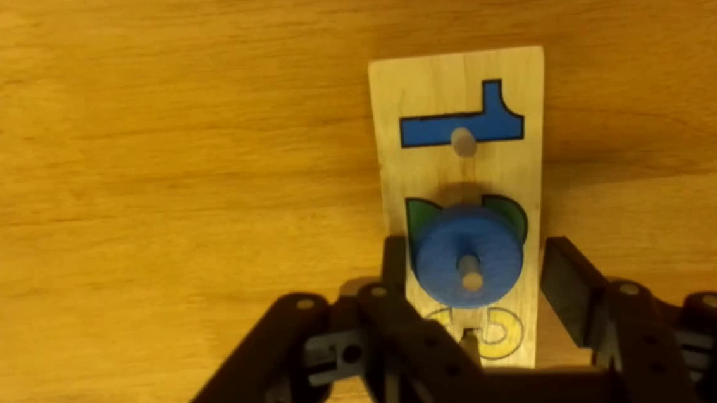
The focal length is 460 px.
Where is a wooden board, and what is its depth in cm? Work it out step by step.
Location: (430, 174)
Opposite edges: (383, 207), (540, 207)
Size in pixels = 540 - 383 = 157 px
True size ≈ 5.4 cm
Distance from the camera = focal length * true size / size in pixels = 460 * 5.4 / 157 = 15.8 cm
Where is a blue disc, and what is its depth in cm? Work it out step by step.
Location: (438, 256)
Opposite edges: (430, 294), (505, 219)
Size in pixels = sqrt((505 - 430)^2 + (294 - 219)^2) = 106 px
True size ≈ 3.6 cm
Distance from the camera = focal length * true size / size in pixels = 460 * 3.6 / 106 = 15.6 cm
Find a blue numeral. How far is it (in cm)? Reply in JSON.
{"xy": [495, 123], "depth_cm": 14.9}
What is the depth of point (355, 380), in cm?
20.5
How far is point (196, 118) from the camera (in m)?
0.160
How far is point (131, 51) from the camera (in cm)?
15.2
